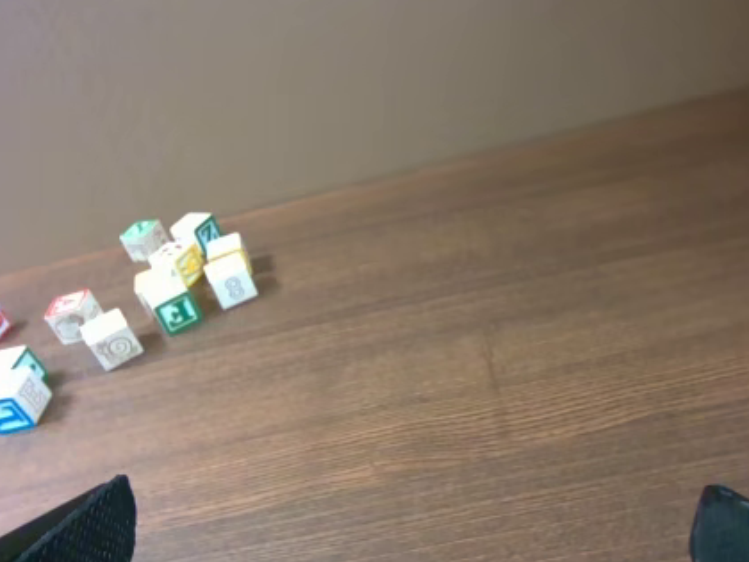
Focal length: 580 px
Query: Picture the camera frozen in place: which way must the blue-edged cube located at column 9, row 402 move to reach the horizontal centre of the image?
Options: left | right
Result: right
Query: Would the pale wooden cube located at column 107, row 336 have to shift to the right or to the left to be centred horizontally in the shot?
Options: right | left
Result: right
